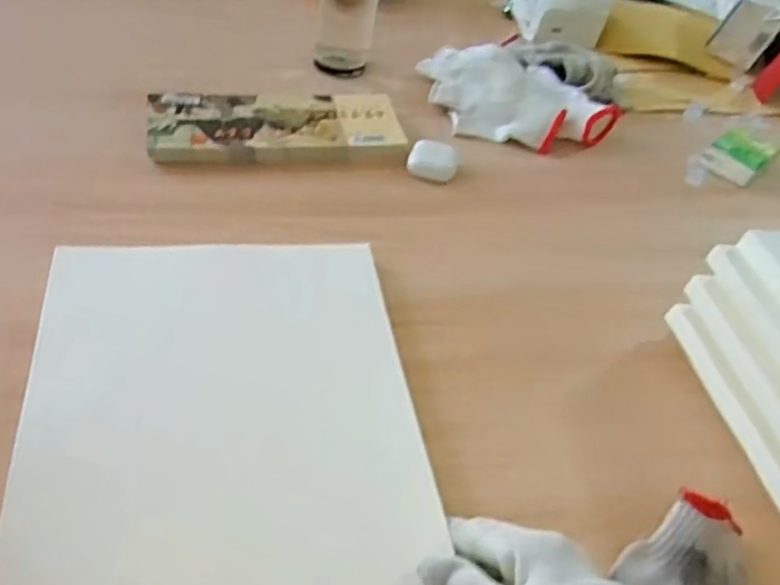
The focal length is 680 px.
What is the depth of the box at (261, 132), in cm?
71.2
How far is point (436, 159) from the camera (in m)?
0.681
